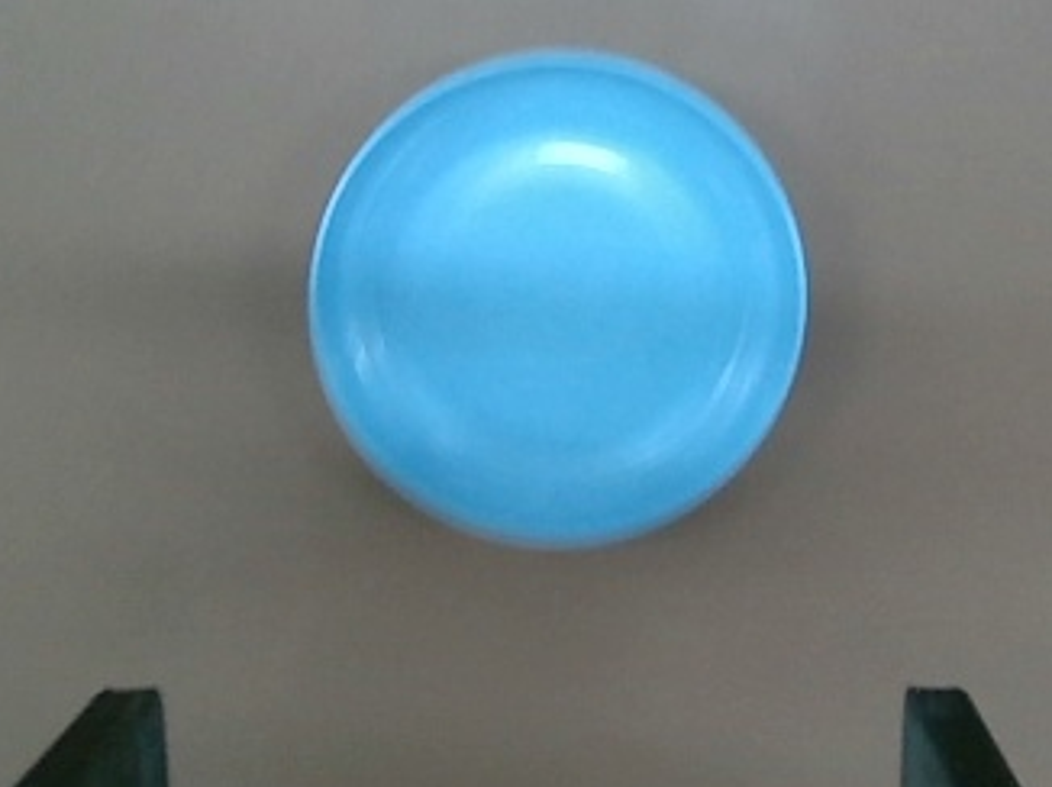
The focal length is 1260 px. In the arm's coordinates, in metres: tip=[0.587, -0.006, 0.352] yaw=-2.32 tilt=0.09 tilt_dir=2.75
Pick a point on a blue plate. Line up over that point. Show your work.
Blue plate: at (559, 295)
Going straight down, the gripper lands at: (563, 246)
Offset right in the image ≈ -0.002 m
Offset up in the image ≈ -0.020 m
Image right, in the arm's axes = (cos(yaw), sin(yaw)) = (cos(-2.32), sin(-2.32)) = (-0.681, -0.732)
Image up, in the arm's axes = (-sin(yaw), cos(yaw)) = (0.732, -0.681)
Move = offset right × image right + offset up × image up = -0.002 × (-0.681, -0.732) + (-0.020) × (0.732, -0.681) = (-0.013, 0.015) m
Goal = tip + move = (0.587, -0.006) + (-0.013, 0.015) = (0.574, 0.009) m
Length of the move = √((-0.013)² + 0.015²) = 0.01985 m
Lined up before the move (within 0.02 m)? 0.01985 < 0.02, so yes
